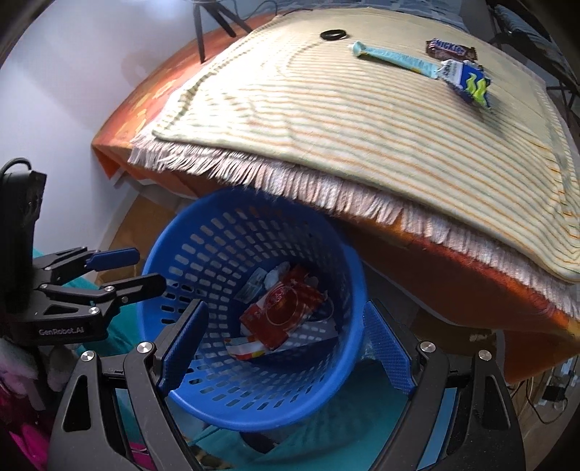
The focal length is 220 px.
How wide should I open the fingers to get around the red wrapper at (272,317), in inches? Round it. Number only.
3
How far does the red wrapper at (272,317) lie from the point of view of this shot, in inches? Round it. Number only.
14
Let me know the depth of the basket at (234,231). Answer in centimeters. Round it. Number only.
30
